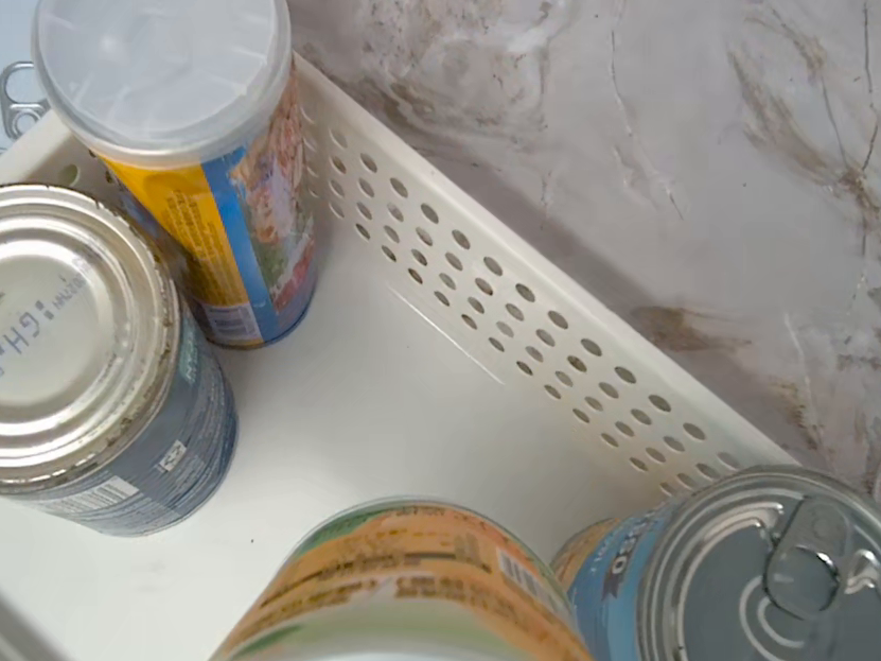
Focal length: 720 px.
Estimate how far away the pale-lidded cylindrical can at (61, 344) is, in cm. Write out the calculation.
Actual span ≈ 7.9 cm
Opposite edges: (12, 497), (106, 209)
Apparent span = √((106 − 12)² + (497 − 209)²) = 303 px
Depth = focal length × actual span / apparent span = 720 × 7.9 / 303 = 18.8 cm
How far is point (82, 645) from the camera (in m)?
0.281
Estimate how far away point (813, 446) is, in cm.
31.7
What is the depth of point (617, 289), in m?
0.330
